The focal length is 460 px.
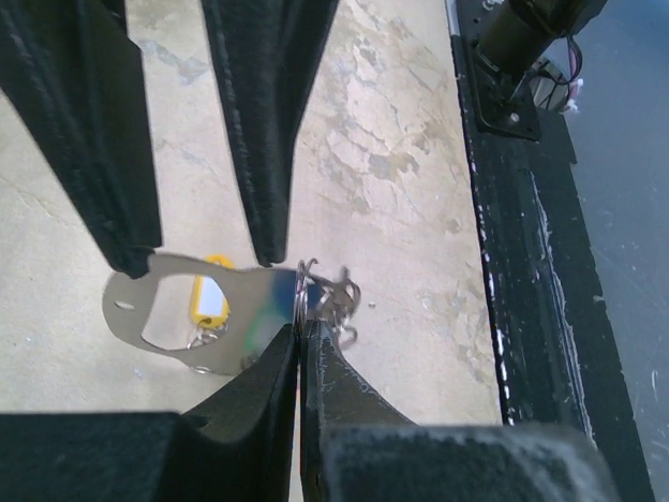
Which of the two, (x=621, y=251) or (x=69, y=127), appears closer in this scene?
(x=69, y=127)

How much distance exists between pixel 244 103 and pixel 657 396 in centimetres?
41.9

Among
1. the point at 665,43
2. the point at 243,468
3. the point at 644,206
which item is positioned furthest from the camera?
the point at 665,43

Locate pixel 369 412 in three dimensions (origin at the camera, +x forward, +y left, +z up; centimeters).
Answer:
(8.0, -0.6, -2.8)

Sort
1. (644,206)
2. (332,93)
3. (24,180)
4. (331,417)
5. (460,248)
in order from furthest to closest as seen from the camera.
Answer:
(644,206) > (332,93) > (460,248) > (24,180) > (331,417)

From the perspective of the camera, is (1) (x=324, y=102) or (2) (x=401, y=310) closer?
(2) (x=401, y=310)

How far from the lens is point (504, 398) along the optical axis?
1.057 ft

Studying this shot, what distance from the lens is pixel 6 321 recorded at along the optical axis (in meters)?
0.24

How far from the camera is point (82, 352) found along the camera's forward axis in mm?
247

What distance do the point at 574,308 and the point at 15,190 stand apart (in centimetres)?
41.0

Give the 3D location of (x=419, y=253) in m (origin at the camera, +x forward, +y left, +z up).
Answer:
(0.355, -0.065, -0.002)

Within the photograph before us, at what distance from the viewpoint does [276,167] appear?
8.6 centimetres

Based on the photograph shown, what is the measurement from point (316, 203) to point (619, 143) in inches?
14.61

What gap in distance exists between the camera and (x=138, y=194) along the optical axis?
10.1 cm

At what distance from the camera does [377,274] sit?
334 mm

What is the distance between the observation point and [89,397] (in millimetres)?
239

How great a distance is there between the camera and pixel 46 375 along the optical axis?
0.24 meters

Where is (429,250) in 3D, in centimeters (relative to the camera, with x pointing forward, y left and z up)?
(35.9, -7.4, 0.0)

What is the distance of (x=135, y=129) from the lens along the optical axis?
0.343ft

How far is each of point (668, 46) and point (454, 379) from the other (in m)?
0.64

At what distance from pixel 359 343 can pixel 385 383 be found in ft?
0.10

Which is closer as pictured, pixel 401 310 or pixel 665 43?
pixel 401 310

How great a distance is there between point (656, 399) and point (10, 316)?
0.45 meters
